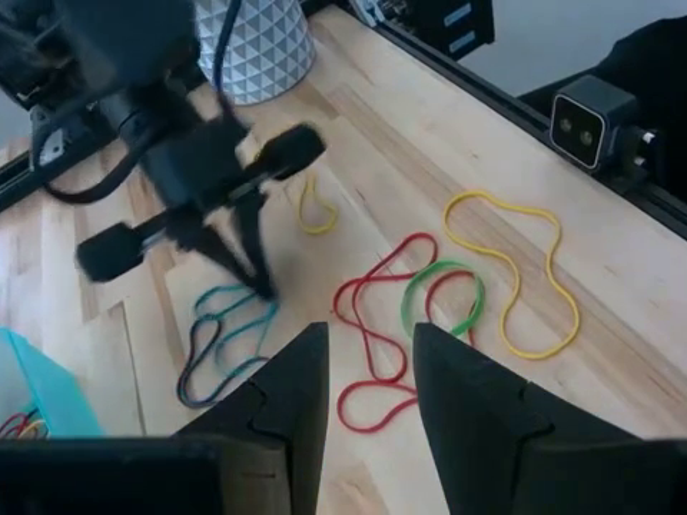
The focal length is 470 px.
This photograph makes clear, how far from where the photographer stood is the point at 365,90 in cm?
47.0

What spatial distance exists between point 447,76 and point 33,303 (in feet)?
1.518

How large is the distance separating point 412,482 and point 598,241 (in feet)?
0.613

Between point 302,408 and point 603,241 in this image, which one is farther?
point 603,241

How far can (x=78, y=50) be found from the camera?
0.245 meters

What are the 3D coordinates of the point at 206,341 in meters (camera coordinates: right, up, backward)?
(-0.106, -0.065, -0.354)

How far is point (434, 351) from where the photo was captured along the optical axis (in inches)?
3.52

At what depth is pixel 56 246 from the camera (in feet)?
1.631

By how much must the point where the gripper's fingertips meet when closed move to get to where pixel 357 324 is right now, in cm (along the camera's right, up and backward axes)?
(0.2, -2.5, -20.8)

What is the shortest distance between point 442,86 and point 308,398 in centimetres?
41.7

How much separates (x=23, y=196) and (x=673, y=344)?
693 mm

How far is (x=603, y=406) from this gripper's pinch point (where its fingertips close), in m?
0.193

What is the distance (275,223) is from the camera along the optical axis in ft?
1.317

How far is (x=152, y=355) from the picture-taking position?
363mm

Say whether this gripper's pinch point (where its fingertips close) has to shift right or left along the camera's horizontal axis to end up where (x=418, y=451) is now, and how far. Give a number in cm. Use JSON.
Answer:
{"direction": "right", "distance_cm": 3.5}

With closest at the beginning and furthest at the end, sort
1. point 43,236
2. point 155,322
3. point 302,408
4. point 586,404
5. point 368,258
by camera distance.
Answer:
point 302,408 < point 586,404 < point 368,258 < point 155,322 < point 43,236

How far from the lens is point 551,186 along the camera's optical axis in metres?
0.331

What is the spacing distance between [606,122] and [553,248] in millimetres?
81

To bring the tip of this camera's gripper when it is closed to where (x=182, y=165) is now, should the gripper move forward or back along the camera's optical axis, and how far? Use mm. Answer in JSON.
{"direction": "forward", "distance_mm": 153}

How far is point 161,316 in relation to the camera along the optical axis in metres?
0.383

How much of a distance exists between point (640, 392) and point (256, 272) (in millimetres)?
245

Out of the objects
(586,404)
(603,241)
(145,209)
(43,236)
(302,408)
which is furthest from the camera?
(43,236)

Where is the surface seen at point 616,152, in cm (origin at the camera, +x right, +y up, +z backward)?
(17.3, 6.7, -29.8)

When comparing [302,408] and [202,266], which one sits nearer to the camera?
[302,408]

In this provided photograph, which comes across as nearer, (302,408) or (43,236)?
(302,408)

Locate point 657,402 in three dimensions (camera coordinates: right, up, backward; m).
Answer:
(0.159, -0.073, -0.236)

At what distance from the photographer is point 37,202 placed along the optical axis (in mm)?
568
